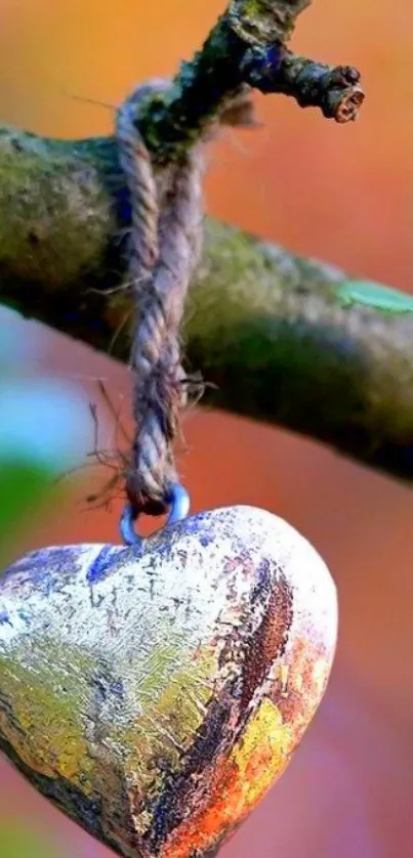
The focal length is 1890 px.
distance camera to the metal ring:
31.0 centimetres
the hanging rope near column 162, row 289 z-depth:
31.7 centimetres
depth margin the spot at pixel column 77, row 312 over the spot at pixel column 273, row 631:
5.6 centimetres
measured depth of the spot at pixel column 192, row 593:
29.4 centimetres
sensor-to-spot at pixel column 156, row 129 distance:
32.7 centimetres
